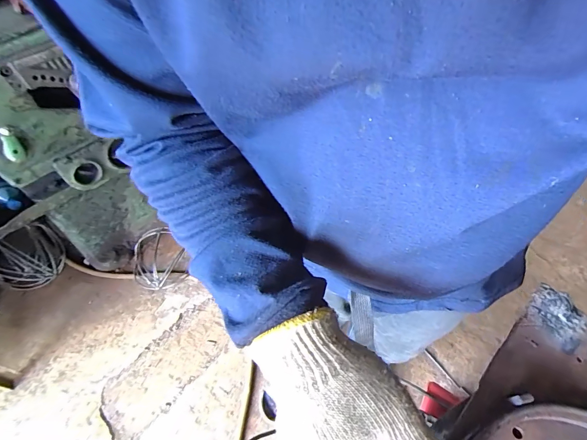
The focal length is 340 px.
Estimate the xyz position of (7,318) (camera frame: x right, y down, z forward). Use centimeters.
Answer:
(-93.9, 32.9, 120.0)

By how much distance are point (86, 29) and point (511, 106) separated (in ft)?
0.802

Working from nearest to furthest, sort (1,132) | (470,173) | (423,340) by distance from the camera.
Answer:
(470,173)
(423,340)
(1,132)

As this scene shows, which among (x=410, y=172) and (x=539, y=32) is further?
(x=410, y=172)

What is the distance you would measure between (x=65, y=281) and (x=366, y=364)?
1399 mm

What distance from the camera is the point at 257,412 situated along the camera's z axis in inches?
38.58

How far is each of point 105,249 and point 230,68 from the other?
125.7 centimetres

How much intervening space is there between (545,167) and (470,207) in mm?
44

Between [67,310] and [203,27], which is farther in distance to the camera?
[67,310]

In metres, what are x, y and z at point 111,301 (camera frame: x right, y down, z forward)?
(-0.626, 0.284, 1.227)

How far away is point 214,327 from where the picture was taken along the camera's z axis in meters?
1.149

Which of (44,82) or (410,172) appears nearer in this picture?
(410,172)

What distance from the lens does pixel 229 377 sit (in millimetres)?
1046

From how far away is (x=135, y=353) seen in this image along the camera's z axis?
1.107 meters

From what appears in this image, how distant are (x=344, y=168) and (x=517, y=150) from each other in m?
0.100

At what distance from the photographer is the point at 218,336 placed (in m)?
1.132

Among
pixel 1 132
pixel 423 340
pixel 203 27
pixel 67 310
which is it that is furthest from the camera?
pixel 67 310

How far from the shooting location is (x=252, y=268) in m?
0.231

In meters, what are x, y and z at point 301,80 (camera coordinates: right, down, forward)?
(0.005, -0.071, 0.173)

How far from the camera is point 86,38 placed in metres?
0.211

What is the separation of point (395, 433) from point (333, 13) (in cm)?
21.3

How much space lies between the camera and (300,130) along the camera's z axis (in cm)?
23.8

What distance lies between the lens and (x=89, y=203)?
1.176 m
